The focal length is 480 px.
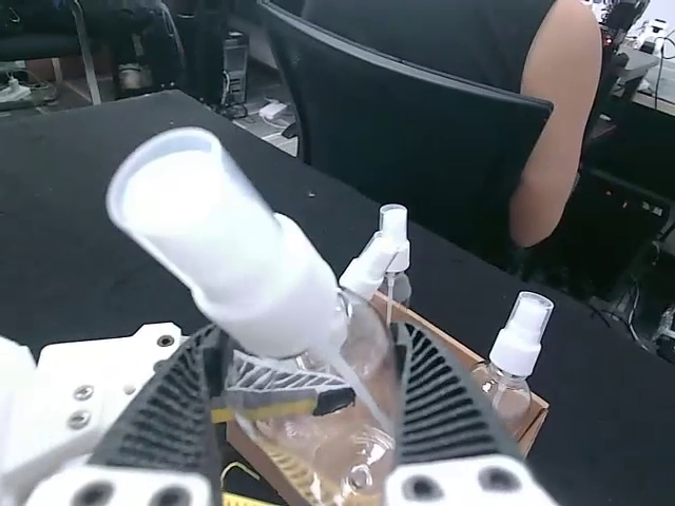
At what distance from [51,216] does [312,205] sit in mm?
251

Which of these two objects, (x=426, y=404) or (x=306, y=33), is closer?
(x=426, y=404)

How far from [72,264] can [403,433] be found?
390mm

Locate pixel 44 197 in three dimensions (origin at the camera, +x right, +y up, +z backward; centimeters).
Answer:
(-27.6, 4.8, -46.2)

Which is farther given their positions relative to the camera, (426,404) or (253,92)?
(253,92)

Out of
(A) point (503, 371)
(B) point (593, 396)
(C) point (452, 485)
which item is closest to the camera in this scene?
(C) point (452, 485)

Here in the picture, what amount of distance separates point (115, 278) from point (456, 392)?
0.363m

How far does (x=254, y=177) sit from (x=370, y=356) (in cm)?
45.0

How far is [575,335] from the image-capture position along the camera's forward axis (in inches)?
16.93

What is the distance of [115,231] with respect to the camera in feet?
1.449

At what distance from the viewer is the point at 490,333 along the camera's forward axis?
0.416 m

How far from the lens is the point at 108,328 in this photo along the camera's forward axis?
0.361 metres

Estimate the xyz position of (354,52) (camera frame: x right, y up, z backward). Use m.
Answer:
(0.027, 0.227, -0.557)

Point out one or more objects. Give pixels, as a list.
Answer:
- dark chair [401,127]

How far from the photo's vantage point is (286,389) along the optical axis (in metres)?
0.112

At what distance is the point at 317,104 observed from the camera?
0.644m

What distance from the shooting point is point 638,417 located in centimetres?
37.2

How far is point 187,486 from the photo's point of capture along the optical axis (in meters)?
0.071
